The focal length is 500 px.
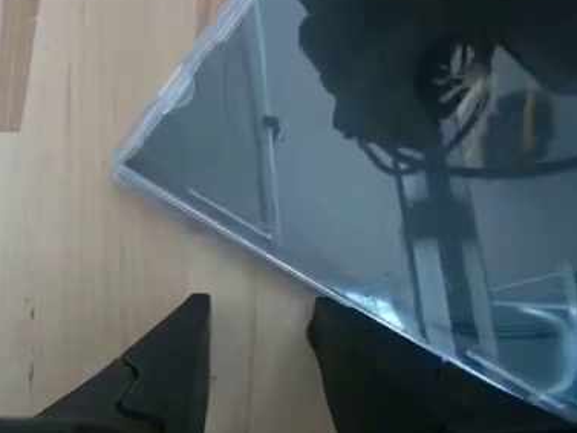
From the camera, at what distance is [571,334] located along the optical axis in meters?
0.120

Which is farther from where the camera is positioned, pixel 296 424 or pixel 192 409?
pixel 296 424

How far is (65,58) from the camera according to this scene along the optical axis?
12.6cm

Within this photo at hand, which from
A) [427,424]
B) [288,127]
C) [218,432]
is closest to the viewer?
[427,424]

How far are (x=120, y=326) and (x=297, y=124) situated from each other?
0.066 metres

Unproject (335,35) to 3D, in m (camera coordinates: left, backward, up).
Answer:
(-0.012, -0.134, 0.047)

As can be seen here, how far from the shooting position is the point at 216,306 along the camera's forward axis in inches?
4.54

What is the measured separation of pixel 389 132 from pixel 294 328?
54 mm

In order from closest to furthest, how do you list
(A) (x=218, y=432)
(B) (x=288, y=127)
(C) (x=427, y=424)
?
(C) (x=427, y=424), (A) (x=218, y=432), (B) (x=288, y=127)

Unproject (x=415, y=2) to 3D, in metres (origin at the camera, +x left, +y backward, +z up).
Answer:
(-0.033, -0.139, 0.057)

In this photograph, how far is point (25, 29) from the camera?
0.127 m

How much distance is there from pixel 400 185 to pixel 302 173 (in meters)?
0.024

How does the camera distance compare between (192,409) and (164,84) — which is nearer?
(192,409)

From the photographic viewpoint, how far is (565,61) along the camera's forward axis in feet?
0.450

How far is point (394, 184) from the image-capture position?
126 mm

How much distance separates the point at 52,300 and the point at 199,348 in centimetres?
5.0

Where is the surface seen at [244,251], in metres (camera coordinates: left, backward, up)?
(0.011, -0.119, -0.008)

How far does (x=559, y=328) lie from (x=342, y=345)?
0.059 m

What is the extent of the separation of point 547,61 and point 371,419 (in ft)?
0.344

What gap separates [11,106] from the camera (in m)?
0.121

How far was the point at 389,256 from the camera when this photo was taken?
4.76 inches

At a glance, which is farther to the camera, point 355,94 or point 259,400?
point 355,94

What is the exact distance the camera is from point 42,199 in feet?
0.381
